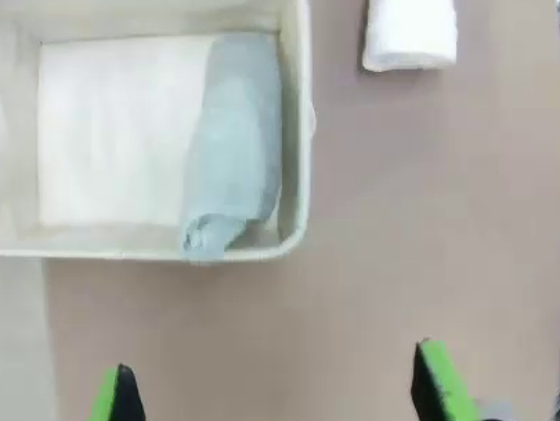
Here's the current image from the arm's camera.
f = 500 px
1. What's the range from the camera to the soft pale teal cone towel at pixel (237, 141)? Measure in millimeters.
362 mm, roughly.
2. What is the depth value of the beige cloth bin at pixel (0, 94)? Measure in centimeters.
39.4 cm from the camera.
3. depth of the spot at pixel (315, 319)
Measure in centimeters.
It's 50.7 cm away.
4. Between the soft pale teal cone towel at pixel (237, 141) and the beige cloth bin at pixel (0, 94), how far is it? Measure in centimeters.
Somewhere around 22.7 cm.
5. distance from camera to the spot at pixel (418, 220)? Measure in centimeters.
Approximately 50.8 cm.
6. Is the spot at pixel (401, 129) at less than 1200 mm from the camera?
Yes.
